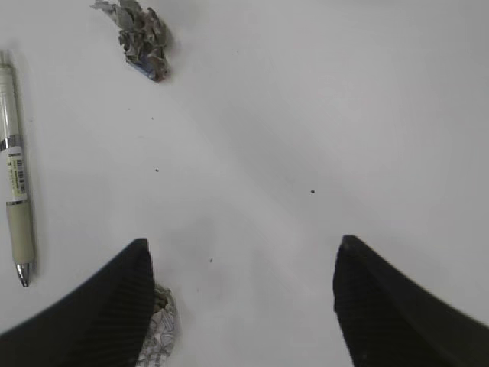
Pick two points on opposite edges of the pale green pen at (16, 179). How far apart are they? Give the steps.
Physical size ≈ 14.8 cm
Edge pixels: (3, 50), (27, 286)
Size in pixels = √((27 - 3)² + (286 - 50)²) = 237 px
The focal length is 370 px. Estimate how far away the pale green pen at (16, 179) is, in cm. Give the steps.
Depth = focal length · physical size / size in pixels = 370 · 14.8 / 237 = 23.1 cm
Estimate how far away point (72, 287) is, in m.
0.247
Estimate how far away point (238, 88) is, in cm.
24.0
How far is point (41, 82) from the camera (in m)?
0.237
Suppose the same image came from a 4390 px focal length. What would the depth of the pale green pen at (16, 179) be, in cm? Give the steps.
Depth = focal length · physical size / size in pixels = 4390 · 14.8 / 237 = 274.1 cm
